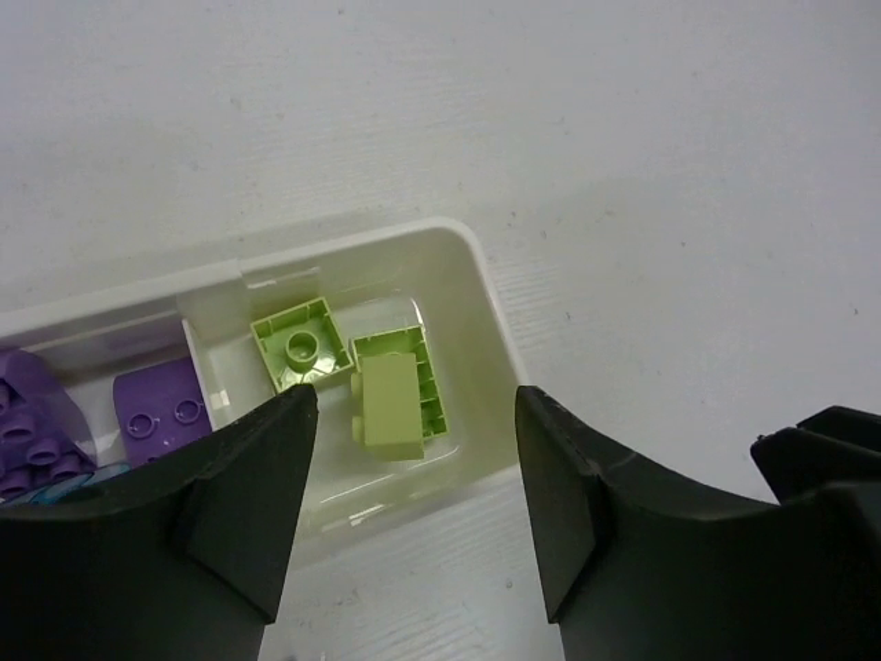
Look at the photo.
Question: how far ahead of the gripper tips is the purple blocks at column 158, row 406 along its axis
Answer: Something like 2.1 centimetres.

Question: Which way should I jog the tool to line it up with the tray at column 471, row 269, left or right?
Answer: Right, judging by the image.

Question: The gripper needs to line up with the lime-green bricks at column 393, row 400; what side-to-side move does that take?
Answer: My estimate is 1.2 centimetres left.

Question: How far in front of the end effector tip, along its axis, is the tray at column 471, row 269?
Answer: Around 6.6 centimetres forward.

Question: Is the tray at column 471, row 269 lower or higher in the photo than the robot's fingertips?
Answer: In the photo, the tray at column 471, row 269 appears higher than the robot's fingertips.

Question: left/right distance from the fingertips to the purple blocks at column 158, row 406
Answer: Looks like 9.7 centimetres left.

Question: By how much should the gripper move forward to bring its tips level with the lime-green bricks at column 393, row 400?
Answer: Approximately 2.2 centimetres.

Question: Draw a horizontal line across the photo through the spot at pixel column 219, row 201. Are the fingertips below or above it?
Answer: The fingertips appear below the spot at pixel column 219, row 201 in the photo.

